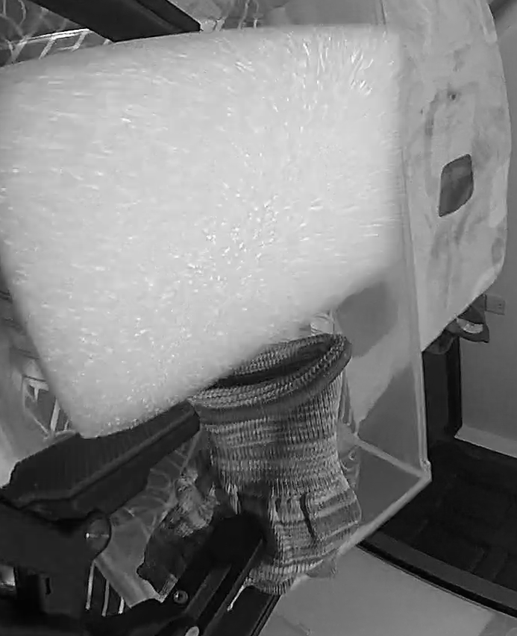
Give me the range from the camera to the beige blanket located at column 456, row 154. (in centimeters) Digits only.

61.0

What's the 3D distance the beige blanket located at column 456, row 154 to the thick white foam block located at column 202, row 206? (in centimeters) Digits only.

63.9

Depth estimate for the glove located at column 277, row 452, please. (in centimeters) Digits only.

15.0

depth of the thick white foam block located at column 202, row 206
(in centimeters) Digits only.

9.4

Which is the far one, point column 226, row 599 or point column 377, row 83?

point column 226, row 599

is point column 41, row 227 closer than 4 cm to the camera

No

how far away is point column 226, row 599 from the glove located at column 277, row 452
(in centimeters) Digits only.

5.4

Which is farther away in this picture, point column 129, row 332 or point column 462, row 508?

point column 462, row 508

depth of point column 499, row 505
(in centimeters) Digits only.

179.8

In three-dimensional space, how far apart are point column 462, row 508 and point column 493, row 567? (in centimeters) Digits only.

36.2

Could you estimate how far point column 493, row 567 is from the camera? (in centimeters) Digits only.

155.1

